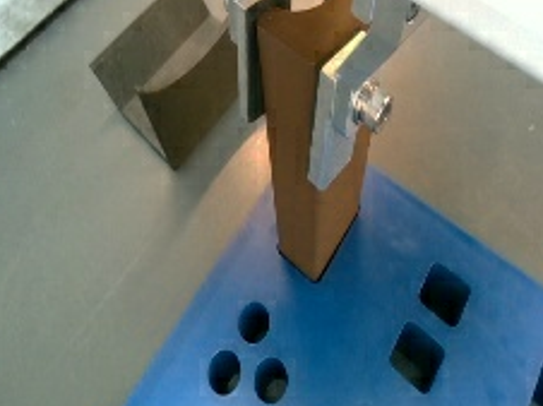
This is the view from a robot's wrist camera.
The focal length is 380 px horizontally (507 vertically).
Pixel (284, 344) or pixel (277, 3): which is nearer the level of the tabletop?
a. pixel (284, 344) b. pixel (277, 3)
a.
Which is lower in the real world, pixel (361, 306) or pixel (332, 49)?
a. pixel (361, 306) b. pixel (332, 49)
a.
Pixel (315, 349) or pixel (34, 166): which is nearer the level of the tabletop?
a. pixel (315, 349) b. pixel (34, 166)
b.
